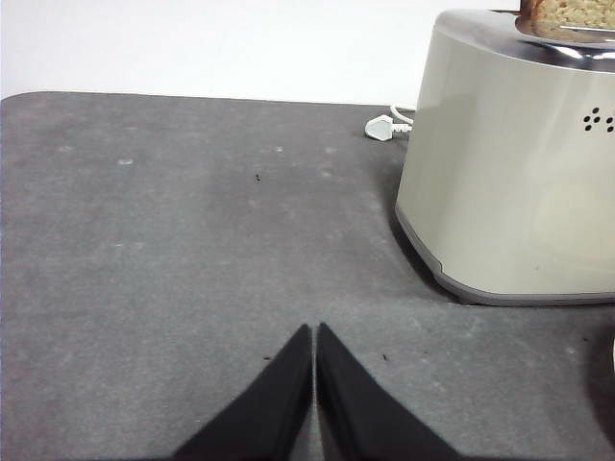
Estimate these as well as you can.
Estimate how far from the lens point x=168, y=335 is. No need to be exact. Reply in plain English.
About 28 centimeters.
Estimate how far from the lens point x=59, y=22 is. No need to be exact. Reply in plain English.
About 61 centimeters.
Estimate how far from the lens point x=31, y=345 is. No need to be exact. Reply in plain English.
About 26 centimeters.
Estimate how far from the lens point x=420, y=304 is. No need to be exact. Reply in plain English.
About 32 centimeters.
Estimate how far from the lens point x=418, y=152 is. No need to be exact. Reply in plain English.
About 34 centimeters.
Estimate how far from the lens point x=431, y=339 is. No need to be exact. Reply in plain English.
About 29 centimeters.
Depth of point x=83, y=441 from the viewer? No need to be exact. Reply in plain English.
That's 22 centimeters.
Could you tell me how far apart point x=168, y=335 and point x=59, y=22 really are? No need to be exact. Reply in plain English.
I'd say 56 centimeters.
